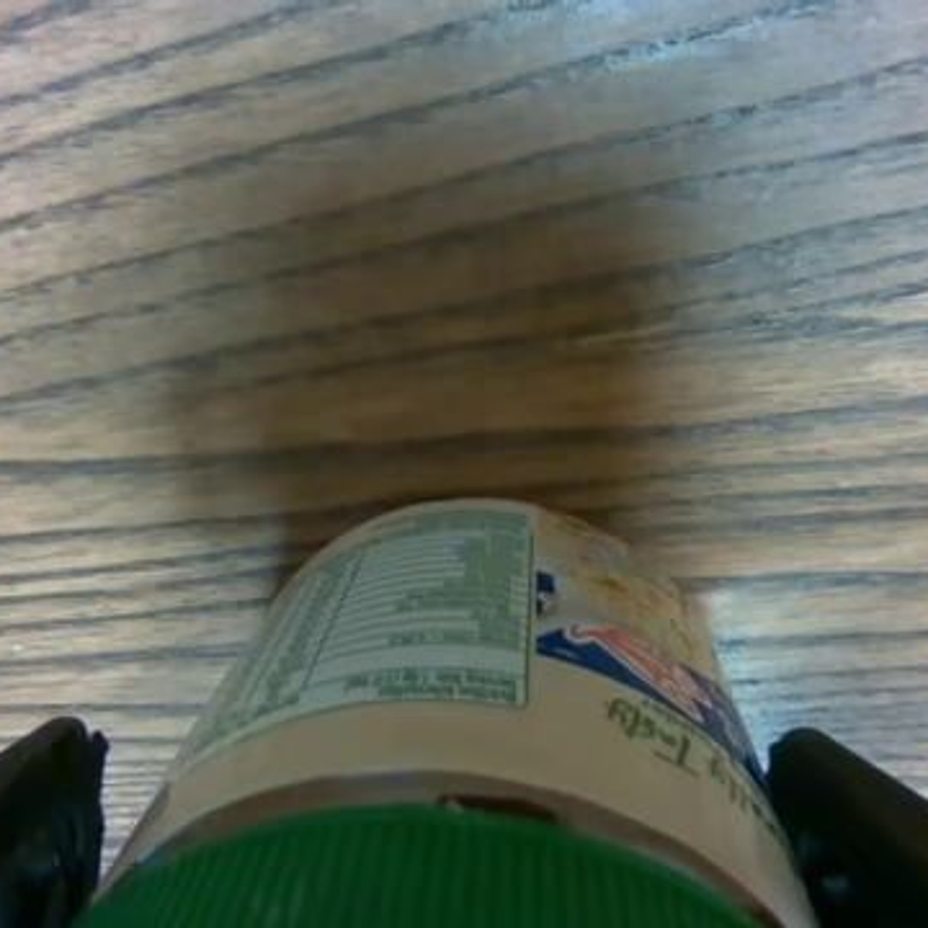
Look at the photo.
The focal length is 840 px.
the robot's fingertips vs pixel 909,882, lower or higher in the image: higher
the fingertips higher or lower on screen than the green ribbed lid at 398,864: higher
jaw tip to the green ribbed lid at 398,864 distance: 0.042 m
